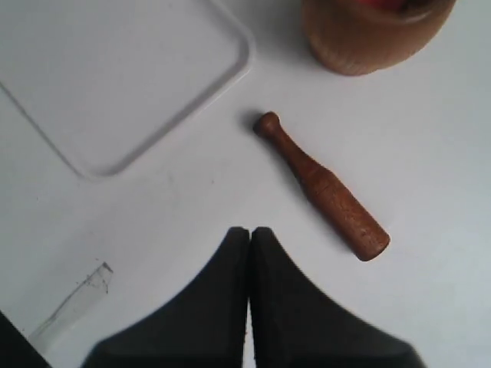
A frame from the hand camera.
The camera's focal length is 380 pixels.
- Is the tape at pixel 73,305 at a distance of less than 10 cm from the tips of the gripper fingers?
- No.
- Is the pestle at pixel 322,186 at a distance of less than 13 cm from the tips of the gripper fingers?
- No.
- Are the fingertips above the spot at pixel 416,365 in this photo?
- Yes.
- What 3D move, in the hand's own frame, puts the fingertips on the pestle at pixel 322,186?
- 6.1 cm right, 4.3 cm down, 17.1 cm forward.
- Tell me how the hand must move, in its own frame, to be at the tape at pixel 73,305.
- 14.6 cm left, 15.0 cm down, 16.6 cm forward.
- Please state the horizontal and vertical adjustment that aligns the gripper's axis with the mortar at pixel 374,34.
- 8.0 cm right, 6.9 cm up.
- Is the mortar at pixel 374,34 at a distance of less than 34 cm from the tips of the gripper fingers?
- Yes.
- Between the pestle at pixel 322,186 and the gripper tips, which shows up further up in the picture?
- The pestle at pixel 322,186.
